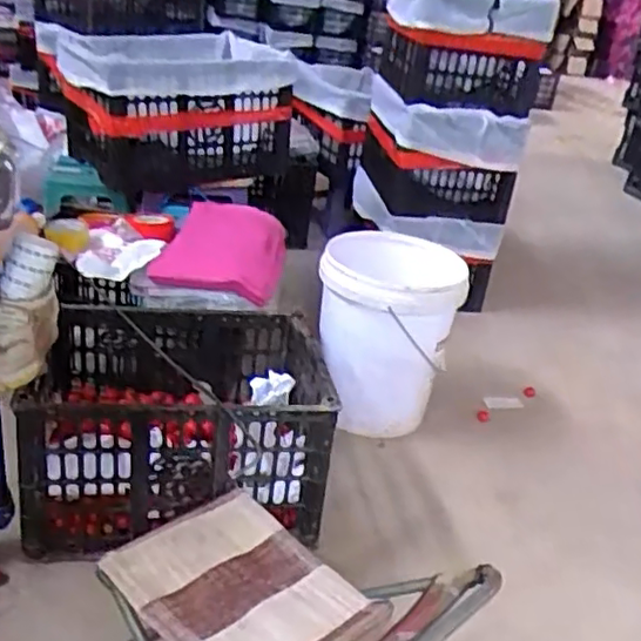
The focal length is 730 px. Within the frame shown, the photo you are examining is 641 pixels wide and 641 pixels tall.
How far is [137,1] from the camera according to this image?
2196mm

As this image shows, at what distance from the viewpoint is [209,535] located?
955 millimetres

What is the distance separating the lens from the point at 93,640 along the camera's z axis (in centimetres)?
99.3

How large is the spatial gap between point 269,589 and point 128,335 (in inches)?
26.74

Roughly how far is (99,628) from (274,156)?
123.0 cm

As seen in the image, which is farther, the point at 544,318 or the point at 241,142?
the point at 544,318

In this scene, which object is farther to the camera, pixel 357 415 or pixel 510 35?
pixel 510 35

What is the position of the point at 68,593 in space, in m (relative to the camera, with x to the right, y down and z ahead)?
(-0.369, 0.400, 1.059)

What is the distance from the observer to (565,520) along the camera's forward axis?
1413mm

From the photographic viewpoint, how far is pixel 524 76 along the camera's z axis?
1965 mm

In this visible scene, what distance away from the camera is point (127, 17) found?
7.272ft

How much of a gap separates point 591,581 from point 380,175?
1.283 meters

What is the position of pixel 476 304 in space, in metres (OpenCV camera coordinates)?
(0.445, -0.045, 2.082)

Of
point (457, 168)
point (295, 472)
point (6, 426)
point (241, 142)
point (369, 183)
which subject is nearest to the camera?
point (6, 426)

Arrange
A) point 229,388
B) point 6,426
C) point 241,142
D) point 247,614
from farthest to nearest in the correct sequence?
1. point 241,142
2. point 229,388
3. point 6,426
4. point 247,614

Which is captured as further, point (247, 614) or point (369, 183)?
point (369, 183)

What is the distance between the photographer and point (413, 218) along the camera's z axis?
2.049 m

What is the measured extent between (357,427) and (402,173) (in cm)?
84.5

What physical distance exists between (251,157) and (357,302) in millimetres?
626

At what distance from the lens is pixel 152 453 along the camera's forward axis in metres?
1.099

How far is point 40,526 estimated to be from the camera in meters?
1.115

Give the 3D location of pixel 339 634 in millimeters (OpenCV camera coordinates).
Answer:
(23, 366, 845)

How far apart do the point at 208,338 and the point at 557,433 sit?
825mm
